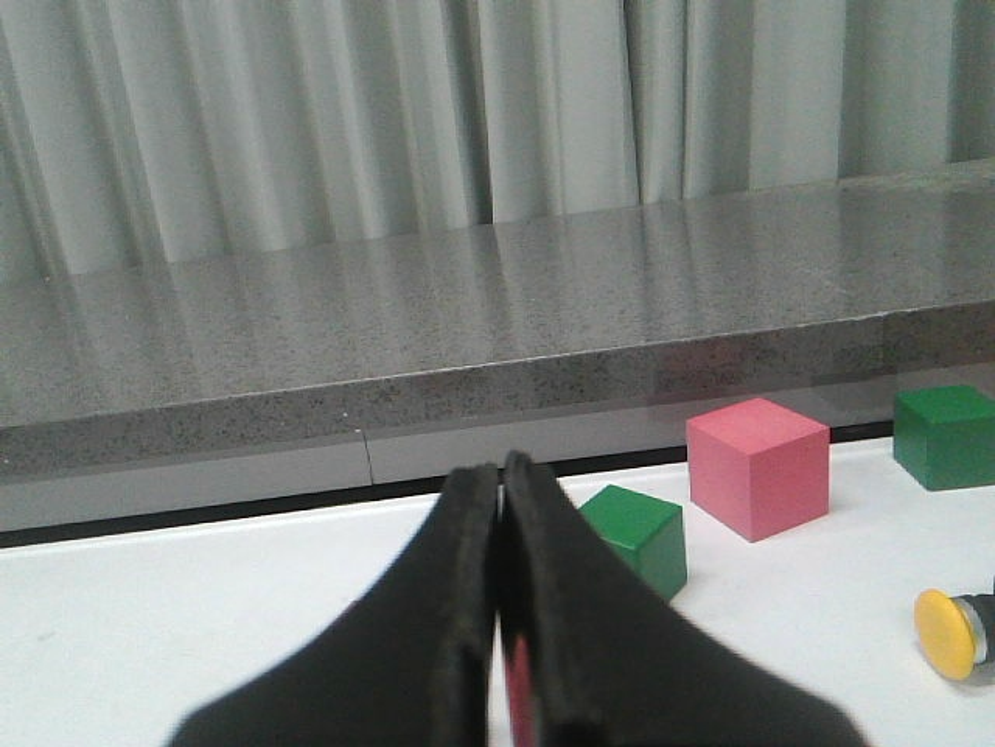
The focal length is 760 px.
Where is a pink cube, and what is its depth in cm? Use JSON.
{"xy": [757, 455], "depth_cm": 44.8}
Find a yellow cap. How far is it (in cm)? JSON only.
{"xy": [944, 631], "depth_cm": 34.3}
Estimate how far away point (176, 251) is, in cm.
113.3
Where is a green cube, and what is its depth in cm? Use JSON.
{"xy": [641, 525], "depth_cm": 40.9}
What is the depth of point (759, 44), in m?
1.143
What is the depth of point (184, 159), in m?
1.119
